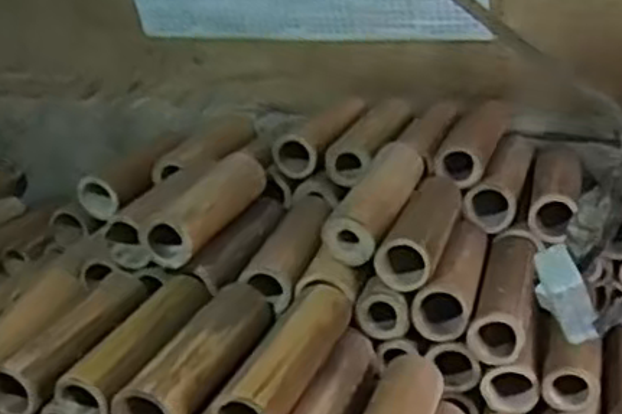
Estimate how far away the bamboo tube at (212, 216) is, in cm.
88.8
